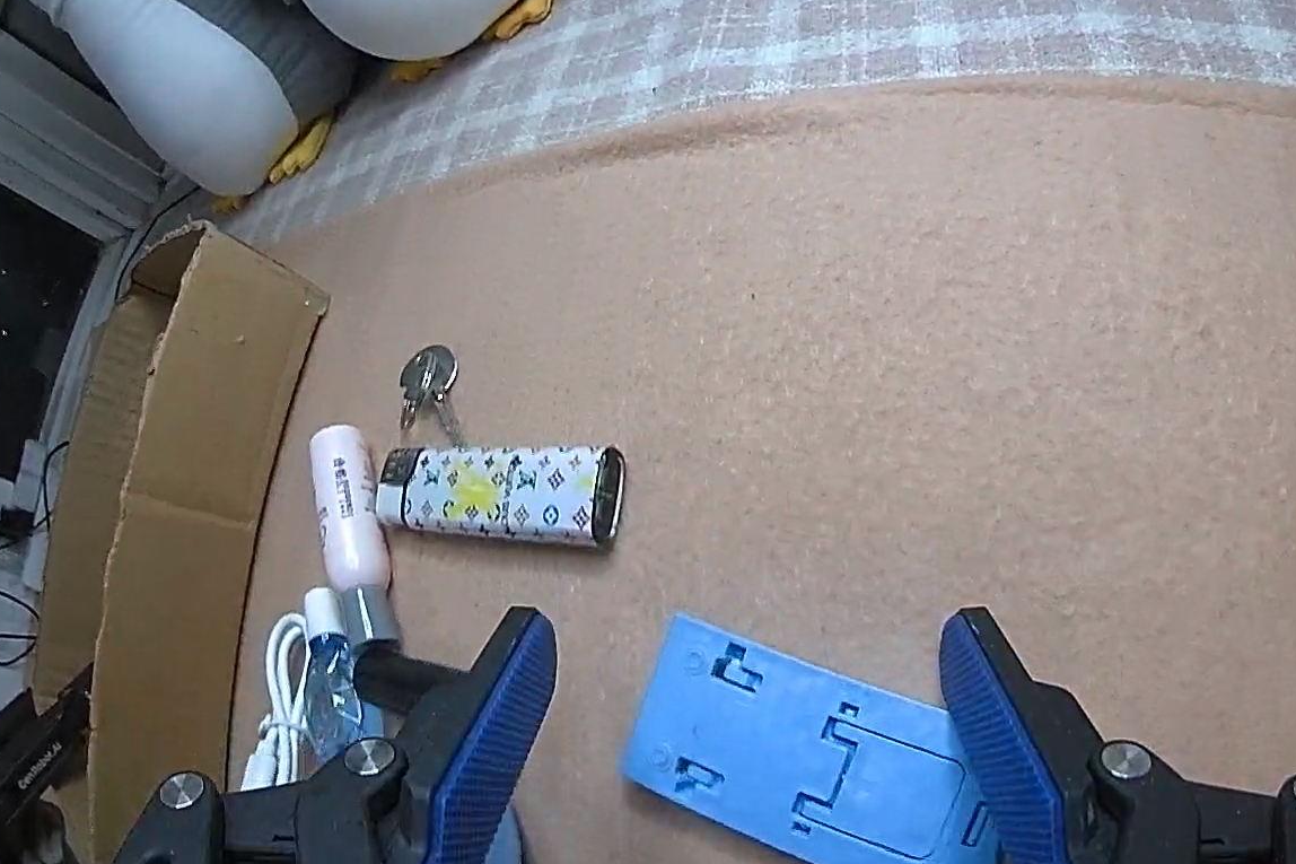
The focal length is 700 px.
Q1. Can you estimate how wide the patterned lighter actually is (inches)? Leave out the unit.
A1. 0.9

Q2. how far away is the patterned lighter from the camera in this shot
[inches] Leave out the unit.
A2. 6.1

